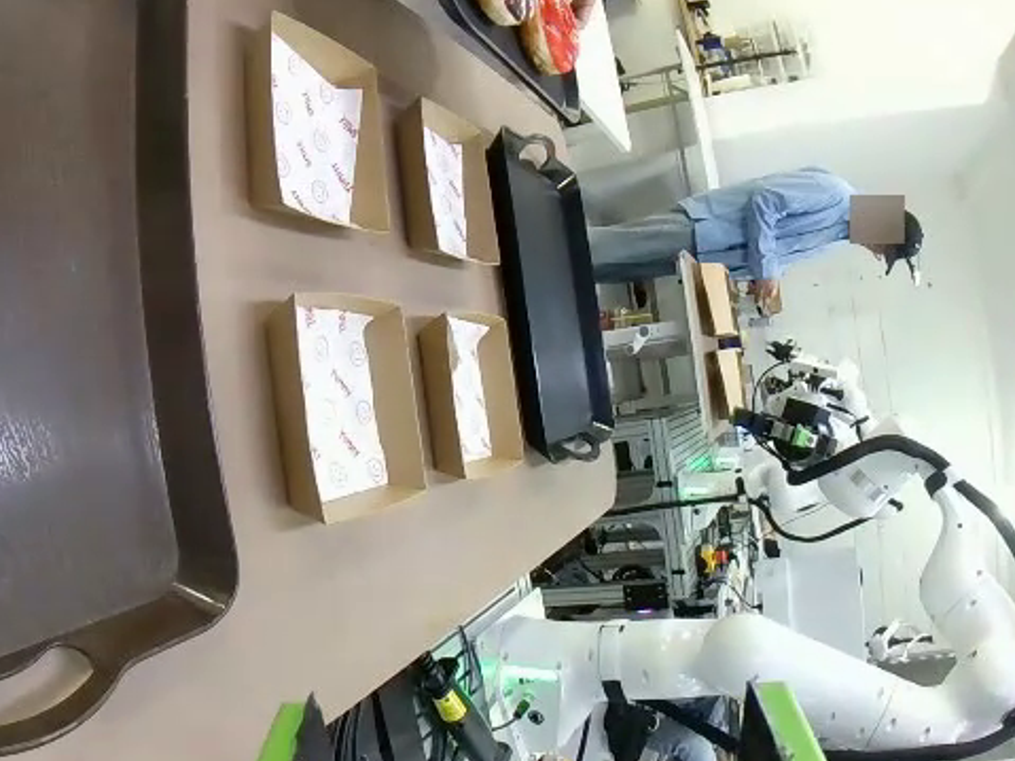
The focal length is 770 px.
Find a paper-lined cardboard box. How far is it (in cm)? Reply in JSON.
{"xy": [301, 374], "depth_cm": 44.4}
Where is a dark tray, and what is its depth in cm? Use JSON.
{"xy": [54, 492], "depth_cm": 29.7}
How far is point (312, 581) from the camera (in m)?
0.48
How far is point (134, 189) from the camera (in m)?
0.35
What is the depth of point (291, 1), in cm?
49.1
